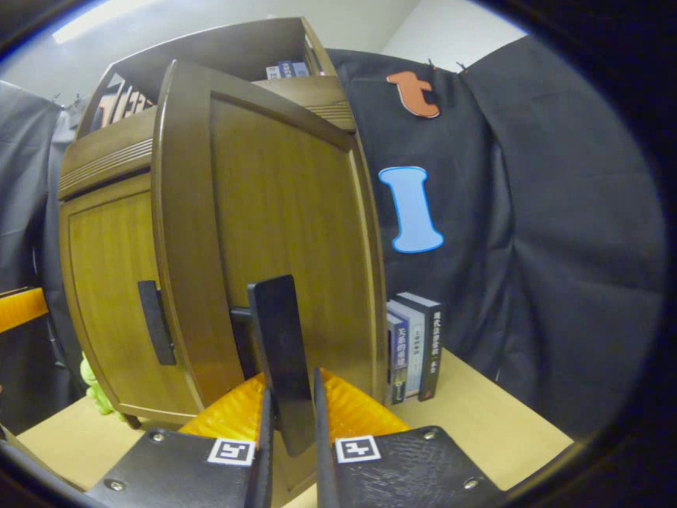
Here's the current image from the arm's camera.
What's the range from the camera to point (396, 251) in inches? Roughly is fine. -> Approx. 26 inches.
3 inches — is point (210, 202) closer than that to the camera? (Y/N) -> N.
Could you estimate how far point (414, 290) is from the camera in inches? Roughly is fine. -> Approx. 27 inches.
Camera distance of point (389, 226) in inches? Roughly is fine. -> Approx. 26 inches.
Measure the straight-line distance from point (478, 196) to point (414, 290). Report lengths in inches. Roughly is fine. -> Approx. 16 inches.
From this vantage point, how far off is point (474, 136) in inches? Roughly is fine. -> Approx. 27 inches.
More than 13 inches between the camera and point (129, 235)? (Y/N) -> N.
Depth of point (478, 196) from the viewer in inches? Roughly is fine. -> Approx. 27 inches.
